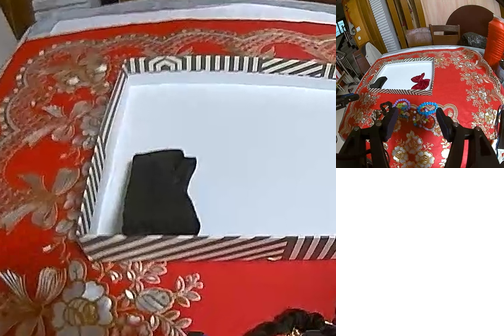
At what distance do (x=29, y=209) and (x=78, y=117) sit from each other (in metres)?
0.12

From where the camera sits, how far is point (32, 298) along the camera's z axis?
26.8cm

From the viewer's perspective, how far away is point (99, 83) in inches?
17.63

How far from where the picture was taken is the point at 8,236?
0.31 m

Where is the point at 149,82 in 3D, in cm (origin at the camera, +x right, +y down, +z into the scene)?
(-2.4, -9.7, 42.7)

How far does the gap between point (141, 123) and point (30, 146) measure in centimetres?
11.9

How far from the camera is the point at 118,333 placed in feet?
0.80

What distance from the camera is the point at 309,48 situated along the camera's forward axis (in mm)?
484

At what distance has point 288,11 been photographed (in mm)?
567

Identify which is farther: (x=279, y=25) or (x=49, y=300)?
(x=279, y=25)

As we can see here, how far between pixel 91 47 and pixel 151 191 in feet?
1.05

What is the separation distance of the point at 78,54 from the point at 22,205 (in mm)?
257

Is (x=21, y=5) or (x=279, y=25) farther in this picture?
(x=21, y=5)

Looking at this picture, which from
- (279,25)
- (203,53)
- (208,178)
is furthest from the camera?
(279,25)

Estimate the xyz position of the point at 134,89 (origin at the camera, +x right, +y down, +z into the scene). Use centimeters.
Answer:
(-4.0, -8.9, 42.5)

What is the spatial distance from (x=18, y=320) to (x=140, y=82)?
280mm

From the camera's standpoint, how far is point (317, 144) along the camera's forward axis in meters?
0.35

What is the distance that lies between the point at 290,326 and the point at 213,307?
56mm

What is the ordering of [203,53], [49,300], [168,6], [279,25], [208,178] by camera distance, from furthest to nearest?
1. [168,6]
2. [279,25]
3. [203,53]
4. [208,178]
5. [49,300]

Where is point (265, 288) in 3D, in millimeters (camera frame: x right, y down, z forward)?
(69, 86, 255)

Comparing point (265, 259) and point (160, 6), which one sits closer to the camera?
point (265, 259)

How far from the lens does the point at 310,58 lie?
466 mm

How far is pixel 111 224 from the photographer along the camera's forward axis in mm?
303
